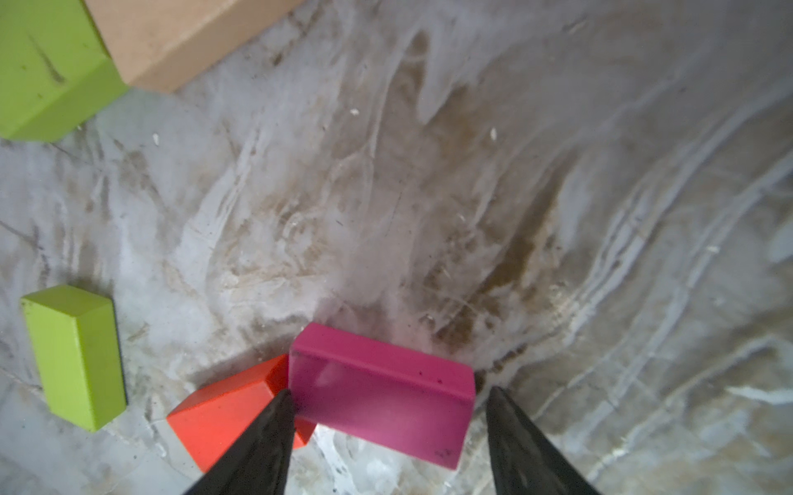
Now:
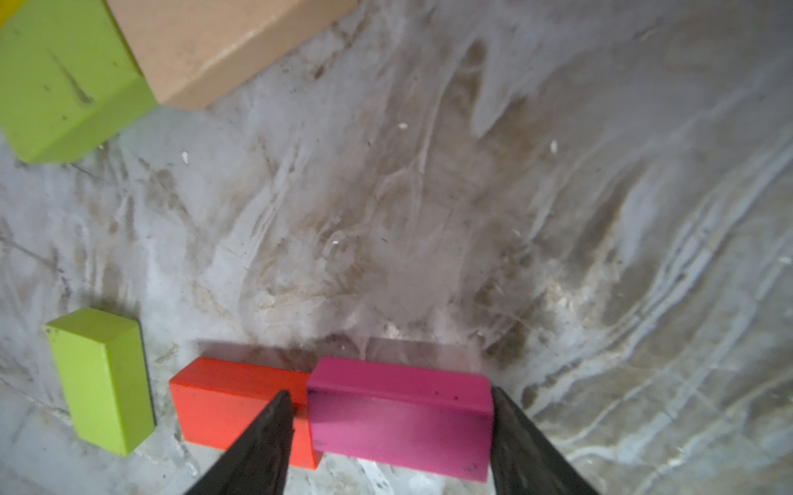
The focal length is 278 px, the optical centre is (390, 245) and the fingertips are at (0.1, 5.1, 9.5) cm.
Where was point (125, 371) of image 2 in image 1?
[96, 346]
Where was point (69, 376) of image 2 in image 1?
[42, 349]
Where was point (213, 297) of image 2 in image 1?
[181, 276]
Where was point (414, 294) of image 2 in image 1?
[367, 277]
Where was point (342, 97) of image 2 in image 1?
[298, 83]
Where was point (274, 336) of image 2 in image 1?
[238, 316]
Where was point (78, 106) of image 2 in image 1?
[52, 85]
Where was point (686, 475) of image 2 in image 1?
[630, 466]
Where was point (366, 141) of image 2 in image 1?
[321, 126]
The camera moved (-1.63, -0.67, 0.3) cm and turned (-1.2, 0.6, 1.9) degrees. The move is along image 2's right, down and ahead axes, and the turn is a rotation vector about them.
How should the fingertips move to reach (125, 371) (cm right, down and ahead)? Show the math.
Same point in image 1: (96, 346)
Lens distortion: small
Corrected for the turn = (96, 346) rotated by (1.2, -0.6, -1.9) degrees = (96, 350)
Parallax in x = 96 - 125 = -29 px
Pixels from centre = 96 - 390 = -294 px
Depth = (focal length · move right - pixels from centre · move ahead) / parallax = (278 · (-1.63) - (-294) · 0.3) / (-29) = (-453.14 - (-88.2)) / (-29) = -364.94 / (-29) = 12.6 cm
Right of the camera ≈ -12.0 cm
Down from the camera ≈ 5.3 cm
From the fingertips = (right, down, depth) - fingertips = (-12.0, 5.3, 12.6) - (0.1, 5.1, 9.5) = (-12.1, 0.2, 3.1) cm
Would closing now pinch that exact spot? no
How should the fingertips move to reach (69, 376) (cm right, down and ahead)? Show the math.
Same point in image 1: (42, 349)
Lens distortion: small
Corrected for the turn = (42, 349) rotated by (1.2, -0.6, -1.9) degrees = (41, 355)
Parallax in x = 41 - 69 = -28 px
Pixels from centre = 41 - 390 = -349 px
Depth = (focal length · move right - pixels from centre · move ahead) / parallax = (278 · (-1.63) - (-349) · 0.3) / (-28) = (-453.14 - (-104.7)) / (-28) = -348.44 / (-28) = 12.4 cm
Right of the camera ≈ -14.4 cm
Down from the camera ≈ 5.5 cm
From the fingertips = (right, down, depth) - fingertips = (-14.4, 5.5, 12.4) - (0.1, 5.1, 9.5) = (-14.5, 0.4, 2.9) cm
Would closing now pinch that exact spot? no
